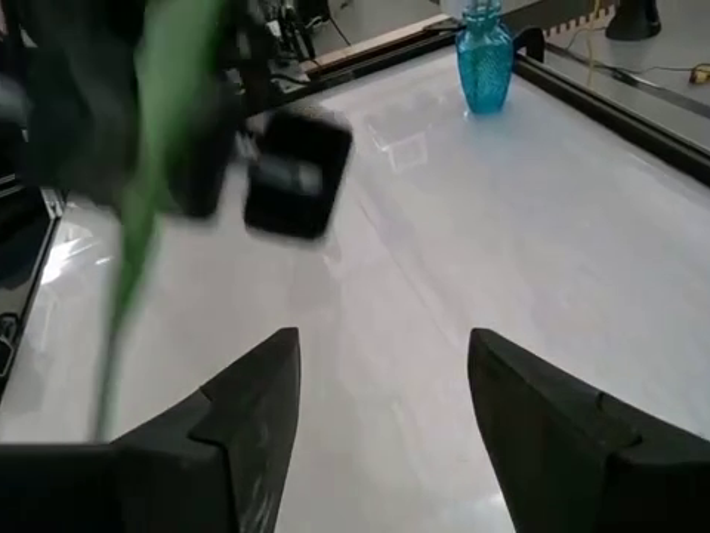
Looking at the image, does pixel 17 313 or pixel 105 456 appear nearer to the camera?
pixel 105 456

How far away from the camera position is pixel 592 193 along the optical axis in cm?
49.5

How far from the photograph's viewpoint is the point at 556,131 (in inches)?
23.28

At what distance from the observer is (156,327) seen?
1.612 feet

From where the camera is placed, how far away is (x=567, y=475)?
2.66 inches

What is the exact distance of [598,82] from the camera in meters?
2.367

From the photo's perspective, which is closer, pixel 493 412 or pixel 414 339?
pixel 493 412

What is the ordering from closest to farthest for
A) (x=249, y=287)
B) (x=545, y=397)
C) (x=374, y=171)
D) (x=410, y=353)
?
(x=545, y=397) → (x=410, y=353) → (x=249, y=287) → (x=374, y=171)

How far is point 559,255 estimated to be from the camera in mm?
441

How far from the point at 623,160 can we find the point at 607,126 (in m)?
0.075

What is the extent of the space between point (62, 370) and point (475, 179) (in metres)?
0.485

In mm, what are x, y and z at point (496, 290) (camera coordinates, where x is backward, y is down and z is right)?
(-429, 22, 124)

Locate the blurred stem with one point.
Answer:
[154, 165]

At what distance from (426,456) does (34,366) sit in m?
0.414

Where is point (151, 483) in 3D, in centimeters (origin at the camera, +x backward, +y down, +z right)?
(-4.0, 1.9, -1.7)

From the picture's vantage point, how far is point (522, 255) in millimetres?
452

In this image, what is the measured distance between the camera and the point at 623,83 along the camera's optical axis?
2316mm

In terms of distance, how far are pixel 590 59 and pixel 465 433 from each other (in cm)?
275.4
